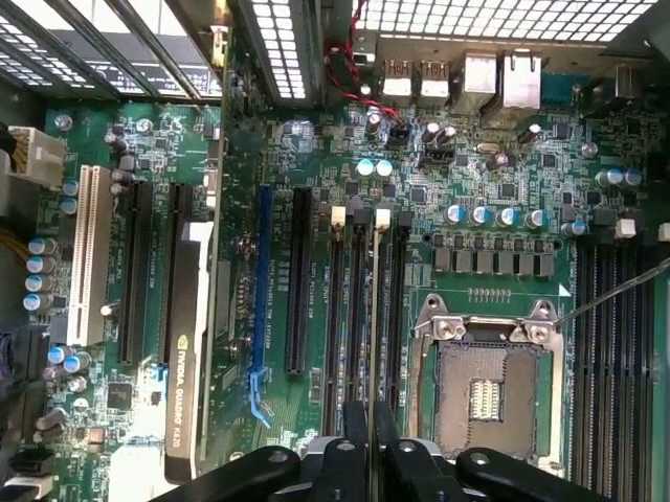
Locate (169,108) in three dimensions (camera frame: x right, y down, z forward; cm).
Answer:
(-8.5, -7.6, 21.1)

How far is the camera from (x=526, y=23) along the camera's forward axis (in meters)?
0.163

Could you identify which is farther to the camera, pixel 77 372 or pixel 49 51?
pixel 77 372

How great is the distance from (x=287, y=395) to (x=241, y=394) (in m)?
0.035

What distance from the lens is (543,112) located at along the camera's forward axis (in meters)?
0.210

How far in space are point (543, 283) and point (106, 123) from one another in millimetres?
238

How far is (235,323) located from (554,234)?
0.162m

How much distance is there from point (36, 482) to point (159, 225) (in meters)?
0.137

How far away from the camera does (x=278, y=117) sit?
21.1cm

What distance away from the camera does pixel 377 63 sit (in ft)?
0.632

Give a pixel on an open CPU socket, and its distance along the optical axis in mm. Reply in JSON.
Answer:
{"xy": [484, 392], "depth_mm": 203}

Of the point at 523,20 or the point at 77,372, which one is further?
the point at 77,372

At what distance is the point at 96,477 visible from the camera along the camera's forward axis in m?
0.202

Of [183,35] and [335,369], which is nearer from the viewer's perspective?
[183,35]

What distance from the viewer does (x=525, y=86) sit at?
0.595ft

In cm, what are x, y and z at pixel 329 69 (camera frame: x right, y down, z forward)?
(-0.2, -8.6, 18.9)

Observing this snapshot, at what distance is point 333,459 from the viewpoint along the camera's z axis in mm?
100

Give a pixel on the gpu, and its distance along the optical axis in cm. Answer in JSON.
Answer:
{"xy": [188, 346], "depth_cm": 13.6}

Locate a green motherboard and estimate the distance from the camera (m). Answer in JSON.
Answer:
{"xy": [492, 157], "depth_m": 0.203}

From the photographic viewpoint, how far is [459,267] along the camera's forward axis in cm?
20.3
